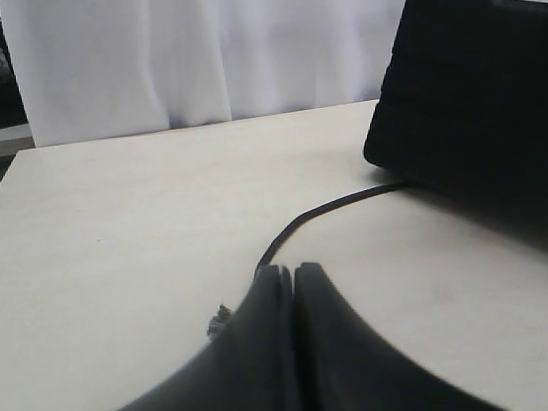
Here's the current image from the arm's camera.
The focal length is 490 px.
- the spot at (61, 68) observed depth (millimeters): 591
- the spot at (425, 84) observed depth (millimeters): 421
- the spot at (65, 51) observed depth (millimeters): 580
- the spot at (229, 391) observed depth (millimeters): 65
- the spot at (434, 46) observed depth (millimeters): 404
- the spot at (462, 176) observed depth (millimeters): 427
